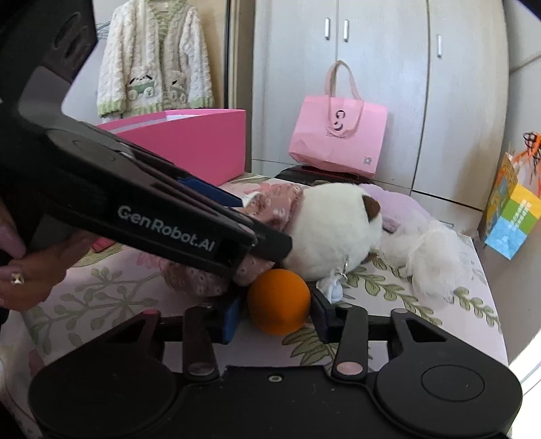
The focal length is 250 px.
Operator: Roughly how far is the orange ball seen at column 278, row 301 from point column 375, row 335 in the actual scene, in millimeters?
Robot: 50 millimeters
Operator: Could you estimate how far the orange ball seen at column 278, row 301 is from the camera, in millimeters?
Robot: 121 millimeters
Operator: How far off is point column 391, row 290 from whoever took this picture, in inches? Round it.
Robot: 8 inches
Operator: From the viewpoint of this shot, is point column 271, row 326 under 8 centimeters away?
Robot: Nope
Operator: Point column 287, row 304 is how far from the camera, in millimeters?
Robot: 121 millimeters
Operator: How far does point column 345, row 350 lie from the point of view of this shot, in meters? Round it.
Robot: 0.06 meters
